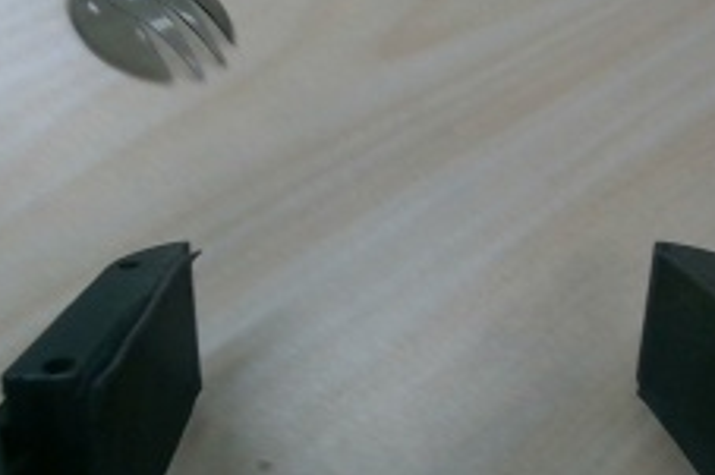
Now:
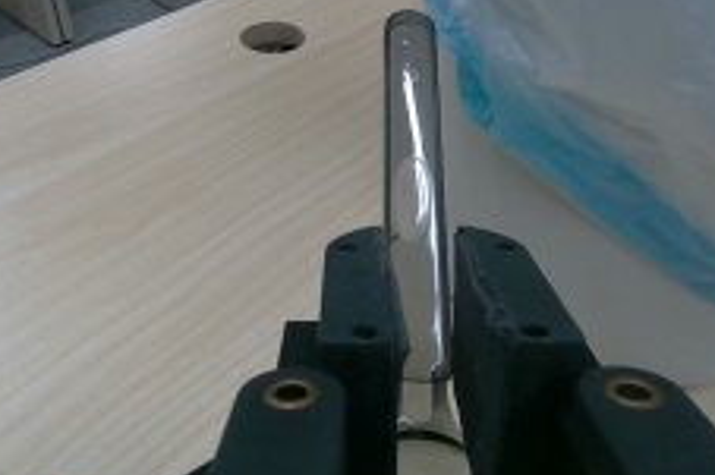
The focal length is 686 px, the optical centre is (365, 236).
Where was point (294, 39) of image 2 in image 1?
out of view
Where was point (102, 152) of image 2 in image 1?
out of view
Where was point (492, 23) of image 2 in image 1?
out of view
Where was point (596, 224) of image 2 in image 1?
out of view
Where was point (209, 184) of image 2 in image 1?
out of view
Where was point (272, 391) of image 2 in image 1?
on the gripper
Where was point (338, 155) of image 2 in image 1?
out of view
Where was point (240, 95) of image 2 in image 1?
out of view
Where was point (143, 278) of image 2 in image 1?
out of view
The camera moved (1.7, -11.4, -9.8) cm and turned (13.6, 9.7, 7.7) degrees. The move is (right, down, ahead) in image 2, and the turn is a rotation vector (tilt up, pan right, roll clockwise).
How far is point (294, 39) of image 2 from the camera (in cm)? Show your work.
Match in image 1: out of view, so can't triangulate
Depth ≈ 51.5 cm
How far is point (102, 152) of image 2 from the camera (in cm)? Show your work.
Match in image 1: out of view, so can't triangulate
Depth ≈ 40.6 cm
